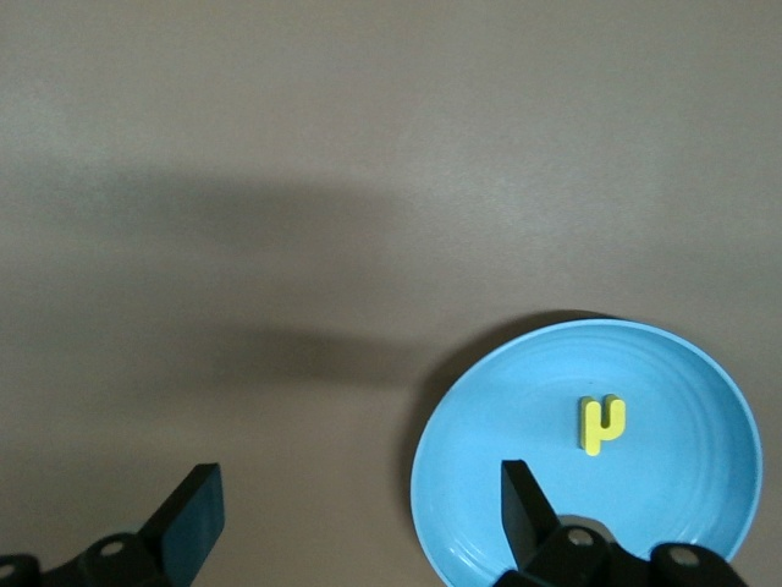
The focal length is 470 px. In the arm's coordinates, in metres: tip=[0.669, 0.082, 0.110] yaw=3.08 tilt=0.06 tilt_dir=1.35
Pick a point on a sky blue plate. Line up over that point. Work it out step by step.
Sky blue plate: at (677, 479)
Spot straight below the gripper: (374, 364)
Gap right in the picture: about 0.180 m
Gap up in the picture: about -0.074 m
Picture right, in the arm's axes = (cos(yaw), sin(yaw)) = (cos(3.08), sin(3.08)) = (-0.998, 0.062)
Picture up, in the arm's axes = (-sin(yaw), cos(yaw)) = (-0.062, -0.998)
Move = gap right * picture right + gap up * picture up = 0.180 * (-0.998, 0.062) + (-0.074) * (-0.062, -0.998) = (-0.175, 0.085) m
Goal = tip + move = (0.669, 0.082) + (-0.175, 0.085) = (0.494, 0.167) m
Length of the move = sqrt((-0.175)^2 + 0.085^2) = 0.195 m
Lined up already (within 0.02 m)? 0.195 >= 0.02, so no
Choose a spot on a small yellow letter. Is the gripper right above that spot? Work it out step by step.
Small yellow letter: at (599, 427)
Spot straight below the gripper: (374, 364)
Gap right in the picture: about 0.127 m
Gap up in the picture: about -0.036 m
Picture right, in the arm's axes = (cos(yaw), sin(yaw)) = (cos(3.08), sin(3.08)) = (-0.998, 0.062)
Picture up, in the arm's axes = (-sin(yaw), cos(yaw)) = (-0.062, -0.998)
Move = gap right * picture right + gap up * picture up = 0.127 * (-0.998, 0.062) + (-0.036) * (-0.062, -0.998) = (-0.125, 0.044) m
Goal = tip + move = (0.669, 0.082) + (-0.125, 0.044) = (0.544, 0.126) m
Length of the move = sqrt((-0.125)^2 + 0.044^2) = 0.133 m
Lined up (within 0.02 m)? 0.133 >= 0.02, so no
